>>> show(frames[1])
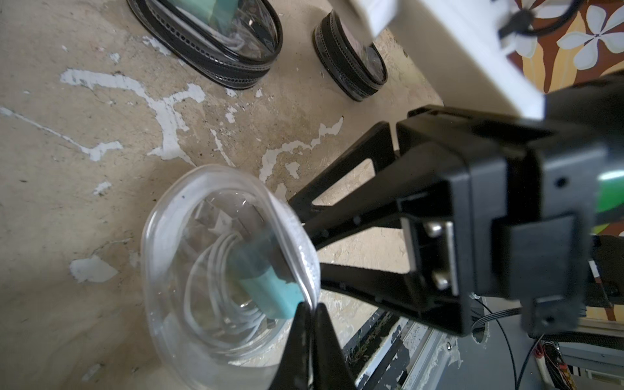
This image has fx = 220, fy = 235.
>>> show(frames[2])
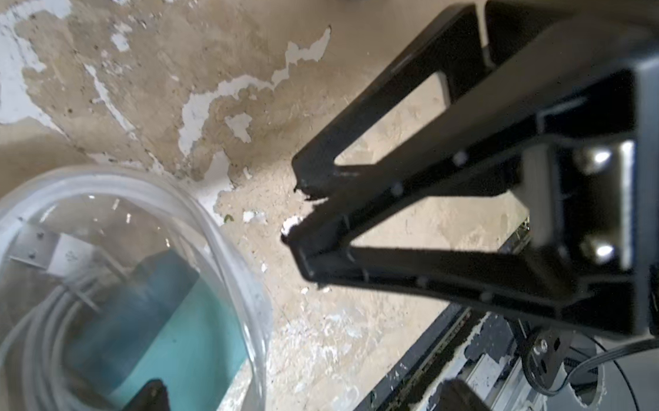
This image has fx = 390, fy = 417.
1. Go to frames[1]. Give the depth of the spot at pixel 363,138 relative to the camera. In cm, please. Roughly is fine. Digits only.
13
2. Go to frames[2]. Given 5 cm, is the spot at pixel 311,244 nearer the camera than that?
nope
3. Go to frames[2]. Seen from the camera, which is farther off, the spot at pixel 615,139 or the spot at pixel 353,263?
spot at pixel 353,263
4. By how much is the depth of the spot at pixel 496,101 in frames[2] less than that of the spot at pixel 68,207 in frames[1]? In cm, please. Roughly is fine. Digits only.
3
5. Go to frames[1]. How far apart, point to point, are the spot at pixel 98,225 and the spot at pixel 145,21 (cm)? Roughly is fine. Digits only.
12
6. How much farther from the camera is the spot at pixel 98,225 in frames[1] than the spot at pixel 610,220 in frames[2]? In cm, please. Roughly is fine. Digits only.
3
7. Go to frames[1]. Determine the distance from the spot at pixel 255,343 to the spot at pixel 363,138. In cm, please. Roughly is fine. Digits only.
13
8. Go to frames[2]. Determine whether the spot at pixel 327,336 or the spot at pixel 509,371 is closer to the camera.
spot at pixel 327,336
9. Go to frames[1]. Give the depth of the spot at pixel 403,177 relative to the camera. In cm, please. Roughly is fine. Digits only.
7
